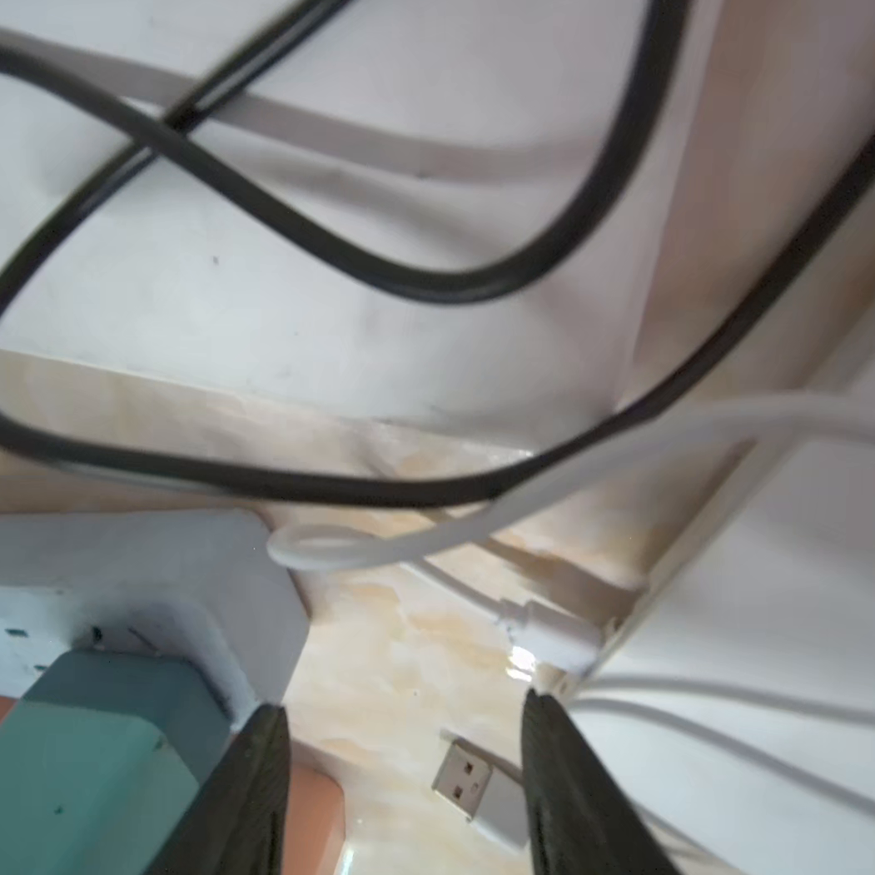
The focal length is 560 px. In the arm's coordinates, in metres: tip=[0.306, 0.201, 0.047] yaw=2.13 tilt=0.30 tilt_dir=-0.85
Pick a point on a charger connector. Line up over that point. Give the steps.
Charger connector: at (550, 642)
Where the gripper would land: (453, 584)
Offset right in the image: about 0.023 m
Offset up in the image: about 0.001 m
Image right, in the arm's axes = (cos(yaw), sin(yaw)) = (cos(2.13), sin(2.13)) = (-0.531, 0.848)
Image up, in the arm's axes = (-sin(yaw), cos(yaw)) = (-0.848, -0.531)
Move = offset right * image right + offset up * image up = 0.023 * (-0.531, 0.848) + 0.001 * (-0.848, -0.531) = (-0.013, 0.019) m
Target = tip + move = (0.306, 0.201) + (-0.013, 0.019) = (0.293, 0.220) m
Length of the move = sqrt((-0.013)^2 + 0.019^2) = 0.023 m
Lined up already (within 0.02 m)? 0.023 >= 0.02, so no
